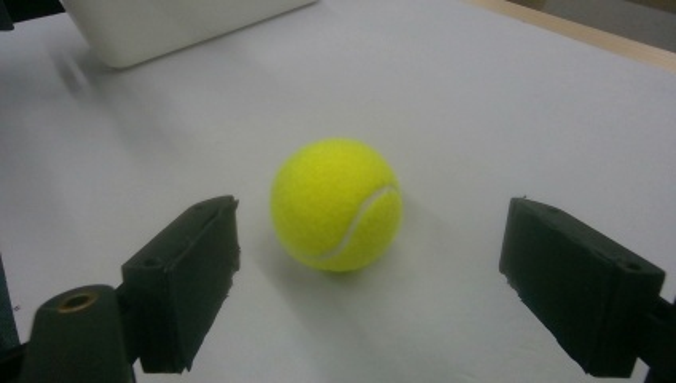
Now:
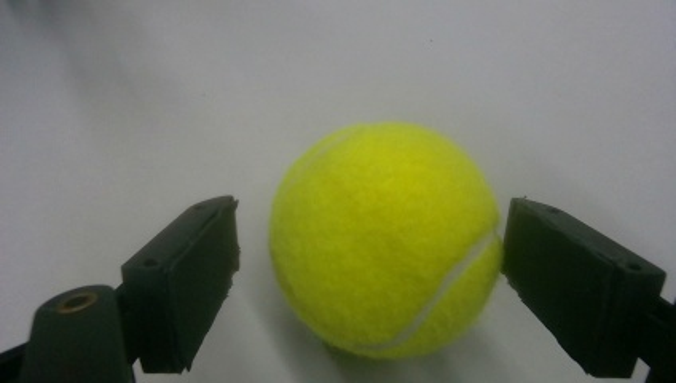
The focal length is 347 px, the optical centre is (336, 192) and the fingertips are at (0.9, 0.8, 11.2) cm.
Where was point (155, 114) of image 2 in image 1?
[178, 153]
